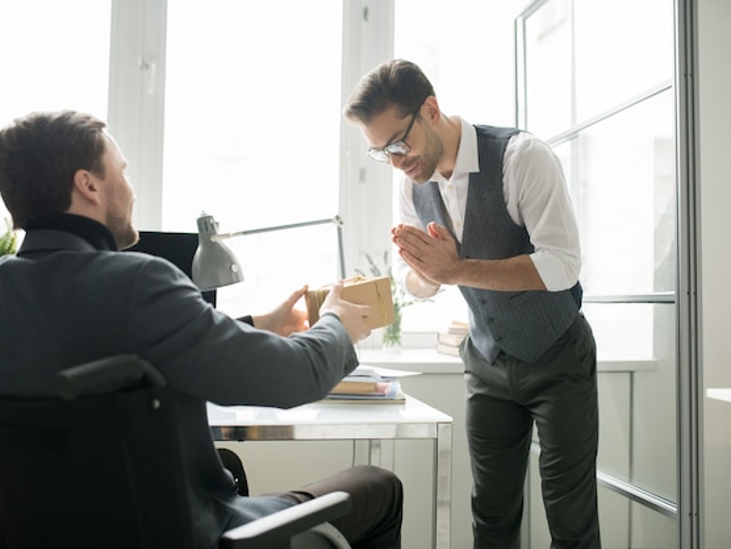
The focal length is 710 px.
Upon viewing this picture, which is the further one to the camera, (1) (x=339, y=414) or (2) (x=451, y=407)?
(2) (x=451, y=407)

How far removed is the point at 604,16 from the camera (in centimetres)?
234

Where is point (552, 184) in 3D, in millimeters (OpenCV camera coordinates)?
(459, -219, 1743)

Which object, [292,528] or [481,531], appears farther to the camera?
[481,531]

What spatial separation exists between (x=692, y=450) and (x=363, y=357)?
4.11ft

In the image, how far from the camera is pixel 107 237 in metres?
1.11

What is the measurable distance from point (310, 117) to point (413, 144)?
124cm

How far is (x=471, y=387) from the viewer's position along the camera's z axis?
2.00 metres

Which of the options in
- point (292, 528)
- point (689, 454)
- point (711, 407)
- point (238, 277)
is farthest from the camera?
point (711, 407)

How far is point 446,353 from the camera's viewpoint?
2.82 metres

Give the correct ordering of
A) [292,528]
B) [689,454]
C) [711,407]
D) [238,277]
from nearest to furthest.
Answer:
[292,528] < [238,277] < [689,454] < [711,407]

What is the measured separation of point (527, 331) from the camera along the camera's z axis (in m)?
1.82

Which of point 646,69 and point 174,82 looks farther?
point 174,82

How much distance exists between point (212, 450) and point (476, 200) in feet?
3.36

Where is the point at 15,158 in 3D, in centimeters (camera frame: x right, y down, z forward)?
(-54, -18, 107)

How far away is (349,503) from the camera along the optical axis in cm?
110

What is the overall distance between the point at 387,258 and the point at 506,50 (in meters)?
1.10

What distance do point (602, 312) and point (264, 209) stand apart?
1399mm

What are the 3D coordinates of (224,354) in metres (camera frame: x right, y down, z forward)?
(-0.20, 0.11, 0.97)

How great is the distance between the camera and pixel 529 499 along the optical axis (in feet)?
8.60

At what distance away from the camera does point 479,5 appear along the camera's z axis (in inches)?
125

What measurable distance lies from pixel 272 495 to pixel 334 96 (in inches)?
80.7

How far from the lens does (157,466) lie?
0.89 metres
